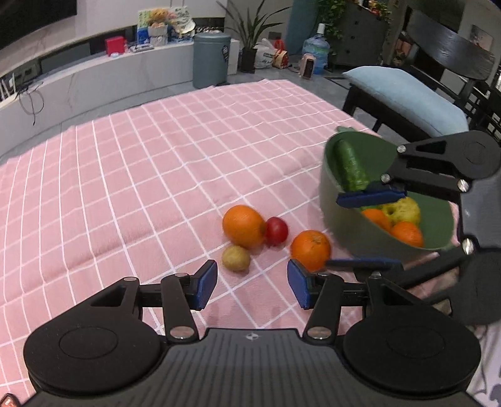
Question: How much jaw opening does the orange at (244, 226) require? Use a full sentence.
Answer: Measured across, the orange at (244, 226) comes to 44 mm.

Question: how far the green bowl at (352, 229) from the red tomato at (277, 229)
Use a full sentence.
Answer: The real-world distance between the green bowl at (352, 229) and the red tomato at (277, 229) is approximately 79 mm.

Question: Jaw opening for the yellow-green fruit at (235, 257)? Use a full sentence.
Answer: The width across the yellow-green fruit at (235, 257) works out to 28 mm.

